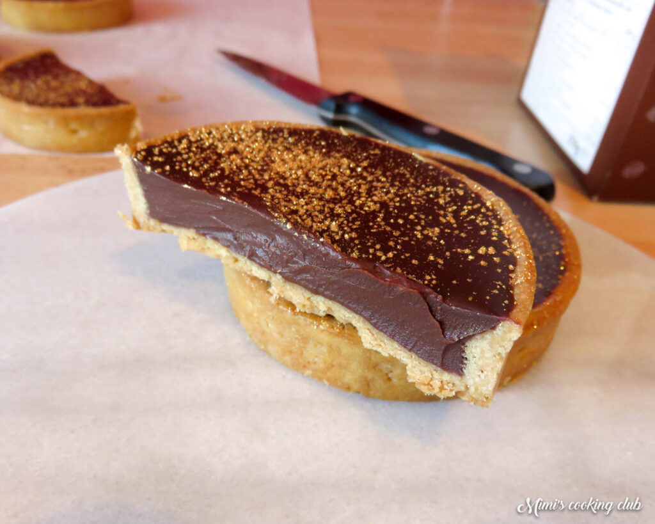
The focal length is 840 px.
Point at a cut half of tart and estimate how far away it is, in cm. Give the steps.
Location: (349, 240)
Opposite edges: (116, 148), (522, 319)
Apparent span = √((522 − 116)² + (319 − 148)²) = 441 px
True span ≈ 9.0 cm
Depth = focal length × true span / apparent span = 840 × 9.0 / 441 = 17.1 cm
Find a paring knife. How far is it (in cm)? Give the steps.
Location: (394, 126)
Opposite edges: (219, 50), (554, 186)
Apparent span = √((554 − 219)² + (186 − 50)²) = 362 px
True span ≈ 11.1 cm
Depth = focal length × true span / apparent span = 840 × 11.1 / 362 = 25.8 cm
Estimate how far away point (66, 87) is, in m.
0.260
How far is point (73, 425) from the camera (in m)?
0.165
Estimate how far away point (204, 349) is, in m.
0.185
